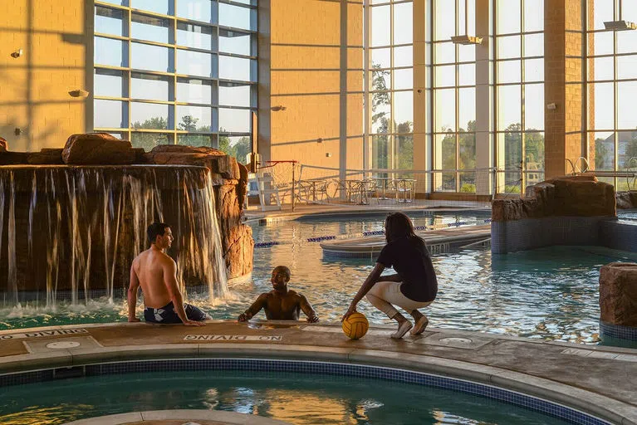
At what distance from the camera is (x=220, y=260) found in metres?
9.33

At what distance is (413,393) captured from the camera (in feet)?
16.2

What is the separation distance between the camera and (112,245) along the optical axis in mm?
8555

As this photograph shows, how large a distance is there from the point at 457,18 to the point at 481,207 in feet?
27.2

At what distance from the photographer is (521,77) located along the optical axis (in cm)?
2562

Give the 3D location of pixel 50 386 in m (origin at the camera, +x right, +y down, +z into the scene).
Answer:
(-1.62, 1.05, 5.07)

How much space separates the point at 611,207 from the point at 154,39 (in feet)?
41.0

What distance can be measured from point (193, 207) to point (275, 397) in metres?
4.27

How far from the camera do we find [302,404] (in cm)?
485

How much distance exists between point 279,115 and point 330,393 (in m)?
20.2

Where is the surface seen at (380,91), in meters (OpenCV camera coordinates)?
(2.13, -4.13, 28.70)

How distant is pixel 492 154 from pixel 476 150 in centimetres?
52

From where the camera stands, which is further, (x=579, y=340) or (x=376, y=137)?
(x=376, y=137)

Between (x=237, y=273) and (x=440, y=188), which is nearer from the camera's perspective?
(x=237, y=273)

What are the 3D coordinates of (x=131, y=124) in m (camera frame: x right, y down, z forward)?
(-4.68, -2.22, 21.02)

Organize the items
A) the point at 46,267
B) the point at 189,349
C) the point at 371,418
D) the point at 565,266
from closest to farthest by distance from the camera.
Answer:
1. the point at 371,418
2. the point at 189,349
3. the point at 46,267
4. the point at 565,266

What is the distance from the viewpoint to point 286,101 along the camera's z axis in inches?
985

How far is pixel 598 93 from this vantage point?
80.2ft

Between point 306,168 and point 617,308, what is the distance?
1919 centimetres

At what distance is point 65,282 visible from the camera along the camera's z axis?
840 cm

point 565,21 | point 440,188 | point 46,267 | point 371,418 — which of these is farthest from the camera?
point 440,188

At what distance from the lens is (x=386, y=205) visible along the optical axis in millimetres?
23484

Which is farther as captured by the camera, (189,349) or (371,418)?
(189,349)
